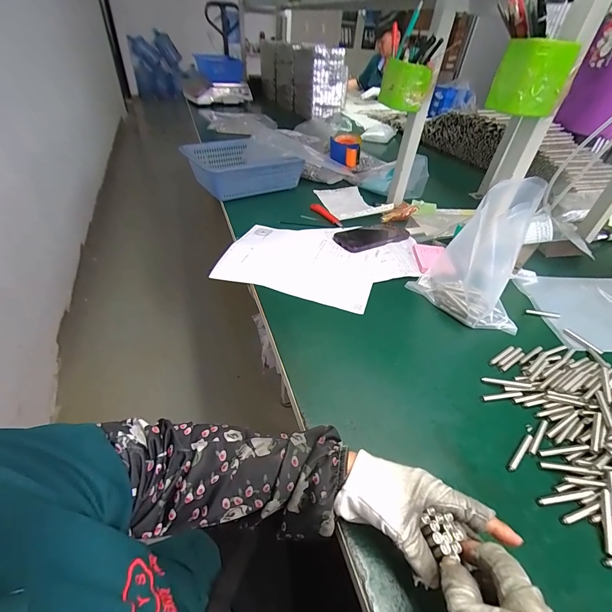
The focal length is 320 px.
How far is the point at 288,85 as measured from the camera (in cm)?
200.4

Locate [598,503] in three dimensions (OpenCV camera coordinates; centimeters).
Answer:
(30.3, 20.5, 33.3)

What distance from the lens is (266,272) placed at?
612 millimetres

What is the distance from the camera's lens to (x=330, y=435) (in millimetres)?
316

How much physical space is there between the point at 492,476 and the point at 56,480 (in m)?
0.40

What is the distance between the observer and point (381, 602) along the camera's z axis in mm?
267

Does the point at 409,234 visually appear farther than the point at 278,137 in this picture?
No

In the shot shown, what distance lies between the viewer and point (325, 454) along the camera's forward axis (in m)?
0.29

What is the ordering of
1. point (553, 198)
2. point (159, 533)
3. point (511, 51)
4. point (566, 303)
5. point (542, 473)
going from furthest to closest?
point (553, 198), point (566, 303), point (511, 51), point (542, 473), point (159, 533)

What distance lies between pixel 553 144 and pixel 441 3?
2.320ft

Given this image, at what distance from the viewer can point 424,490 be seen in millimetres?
274

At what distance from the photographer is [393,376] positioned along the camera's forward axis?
17.87 inches

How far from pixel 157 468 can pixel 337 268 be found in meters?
0.46

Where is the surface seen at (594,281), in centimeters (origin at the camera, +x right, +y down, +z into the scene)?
(59.7, -5.1, 66.6)

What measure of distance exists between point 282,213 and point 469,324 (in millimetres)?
644

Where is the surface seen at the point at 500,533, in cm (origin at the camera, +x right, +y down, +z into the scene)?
(15.8, 18.5, 26.2)

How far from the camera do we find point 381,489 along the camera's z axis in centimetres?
27.9

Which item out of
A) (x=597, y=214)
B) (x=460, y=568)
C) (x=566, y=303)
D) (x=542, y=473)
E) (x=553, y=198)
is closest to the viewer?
(x=460, y=568)

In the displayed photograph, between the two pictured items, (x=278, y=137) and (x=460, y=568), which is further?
(x=278, y=137)

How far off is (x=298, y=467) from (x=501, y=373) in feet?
1.11

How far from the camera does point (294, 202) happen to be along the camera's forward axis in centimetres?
96.9

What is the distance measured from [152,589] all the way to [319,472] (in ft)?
0.46
